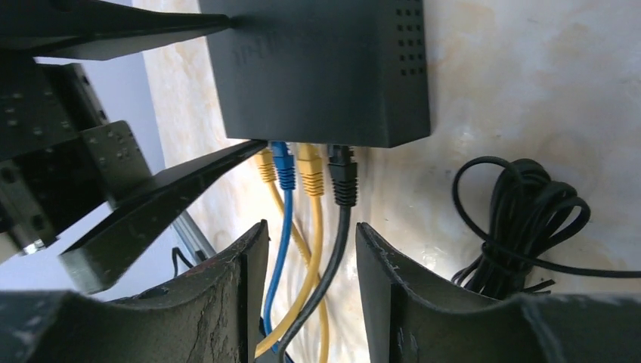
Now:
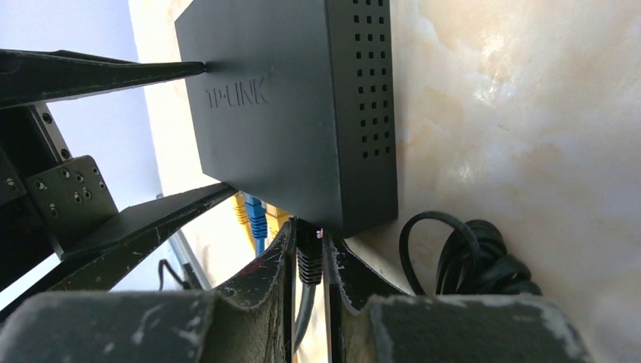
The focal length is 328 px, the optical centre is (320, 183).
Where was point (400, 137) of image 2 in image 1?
[432, 55]
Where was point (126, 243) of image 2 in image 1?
[170, 189]
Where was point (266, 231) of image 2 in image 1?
[294, 182]
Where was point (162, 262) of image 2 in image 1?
[175, 251]
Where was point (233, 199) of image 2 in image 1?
[259, 157]
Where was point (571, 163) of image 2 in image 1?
[596, 35]
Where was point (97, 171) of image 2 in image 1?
[132, 136]
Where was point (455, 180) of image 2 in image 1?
[487, 81]
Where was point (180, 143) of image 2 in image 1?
[190, 126]
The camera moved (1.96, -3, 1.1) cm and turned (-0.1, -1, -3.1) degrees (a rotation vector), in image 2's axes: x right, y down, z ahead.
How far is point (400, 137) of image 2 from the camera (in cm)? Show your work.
Same point in image 1: (432, 55)
Lens distortion: small
With the camera's turn undone = (432, 55) rotated by (0.1, 1, 3.1) degrees = (445, 60)
Shift in y = 60 − 137 = -77 px
Pixels from centre = 60 − 183 = -123 px
Depth = (focal length × move down − pixels from centre × move ahead) / shift = (328 × (-3) − (-123) × 1.1) / (-77) = (-984 − (-135.3)) / (-77) = -848.7 / (-77) = 11.0 cm
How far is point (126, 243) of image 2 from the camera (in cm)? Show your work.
Same point in image 1: (170, 189)
Lens distortion: small
With the camera's turn undone = (170, 189) rotated by (0.1, 1, 3.1) degrees = (177, 180)
Shift in y = 180 − 243 = -63 px
Pixels from centre = 180 − 183 = -3 px
Depth = (focal length × move down − pixels from centre × move ahead) / shift = (328 × (-3) − (-3) × 1.1) / (-63) = (-984 − (-3.3)) / (-63) = -980.7 / (-63) = 15.6 cm
